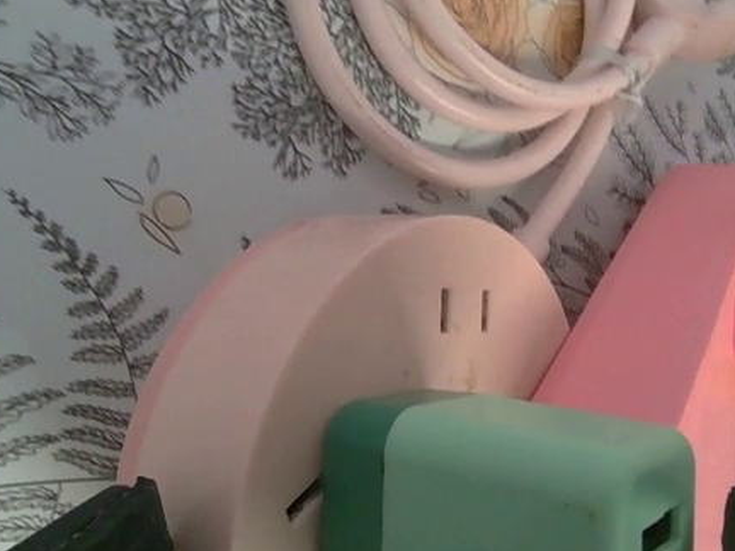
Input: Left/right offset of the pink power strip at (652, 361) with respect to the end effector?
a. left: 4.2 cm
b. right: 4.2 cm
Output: b. right: 4.2 cm
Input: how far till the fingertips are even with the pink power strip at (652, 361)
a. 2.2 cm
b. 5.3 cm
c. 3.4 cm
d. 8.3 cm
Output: b. 5.3 cm
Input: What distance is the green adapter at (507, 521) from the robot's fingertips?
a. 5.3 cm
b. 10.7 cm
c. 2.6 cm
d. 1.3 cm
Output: d. 1.3 cm
